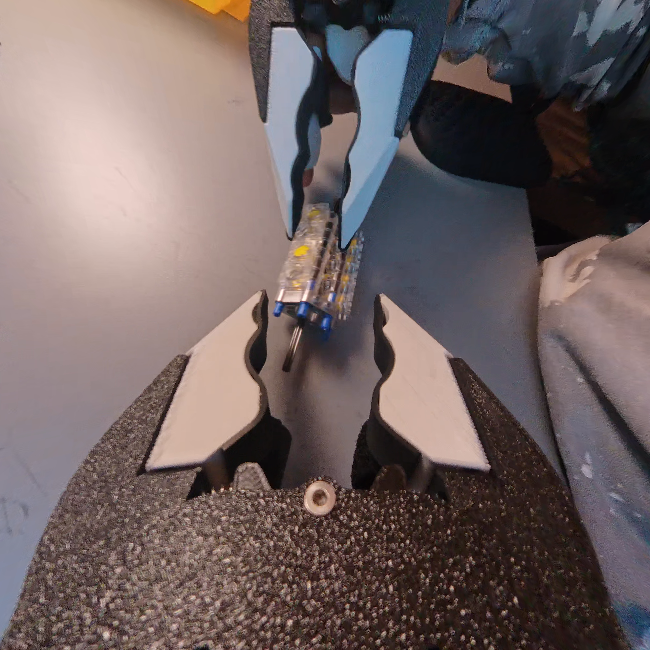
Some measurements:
- camera to the spot at pixel [90, 305] distance pls
- 150 millimetres.
- Tell me: the spot at pixel [597, 2] or the spot at pixel [575, 234], which is nearer the camera?
- The spot at pixel [597, 2].
- Let me know the depth of the spot at pixel [307, 50].
- 137 millimetres.
- How far does the spot at pixel [307, 50] sit from the spot at pixel [623, 301]?
- 258 millimetres.
- For this image, determine the depth of the spot at pixel [107, 179].
- 177 millimetres.
- How far is the spot at pixel [597, 2] to the spot at pixel [90, 305]?
- 400 millimetres.
- How much distance separates the camera from the spot at pixel [623, 301]?
- 194 millimetres.
